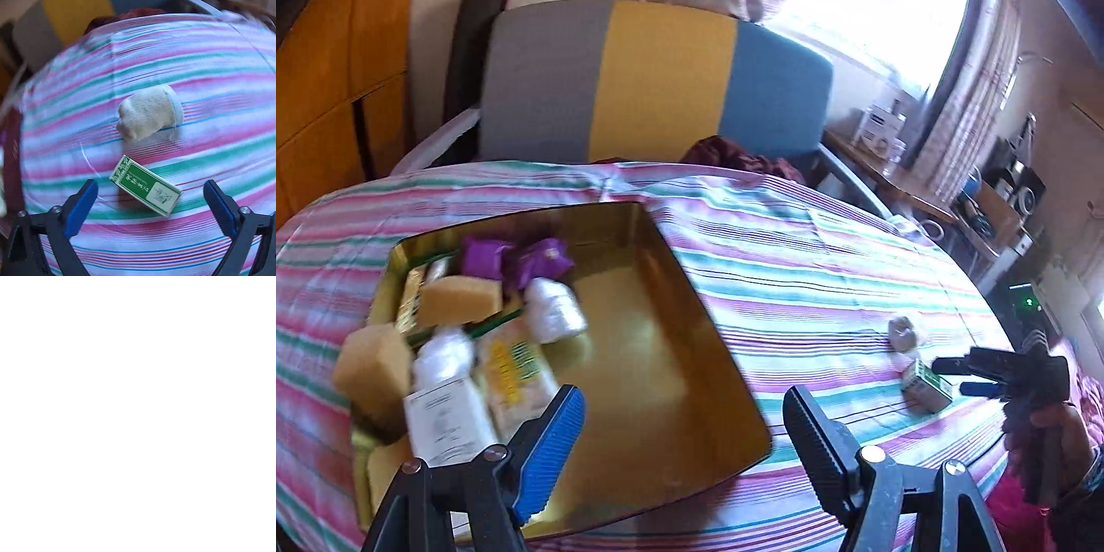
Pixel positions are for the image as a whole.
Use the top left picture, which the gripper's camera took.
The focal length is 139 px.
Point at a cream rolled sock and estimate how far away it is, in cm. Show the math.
Pixel: (149, 112)
Edges: (117, 123), (179, 100)
Size in the image = sqrt((179 - 117)**2 + (123 - 100)**2) = 66 px
Physical size ~ 7.6 cm
Distance = focal length * physical size / size in the image = 139 * 7.6 / 66 = 16.0 cm
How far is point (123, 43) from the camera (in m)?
0.257
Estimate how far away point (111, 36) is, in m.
0.266
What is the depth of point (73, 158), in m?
0.189
